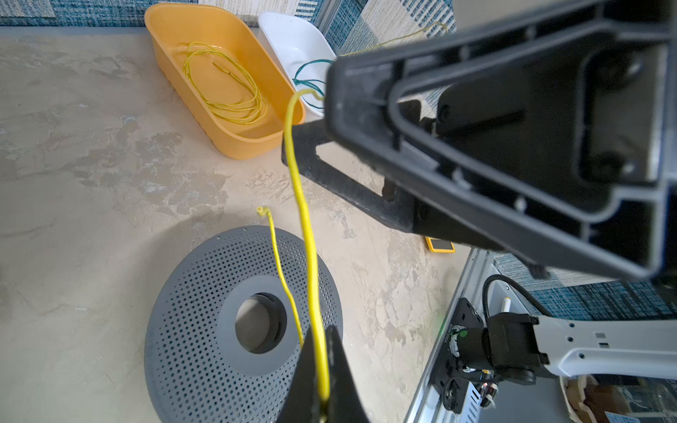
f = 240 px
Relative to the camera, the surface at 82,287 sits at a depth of twenty-four centimetres.
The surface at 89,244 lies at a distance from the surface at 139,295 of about seven centimetres.
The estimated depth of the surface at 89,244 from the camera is twenty-six centimetres.
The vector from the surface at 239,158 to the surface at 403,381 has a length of forty-two centimetres.
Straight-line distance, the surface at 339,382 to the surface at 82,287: thirty-one centimetres.
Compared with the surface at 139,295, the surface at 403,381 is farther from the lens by twelve centimetres.
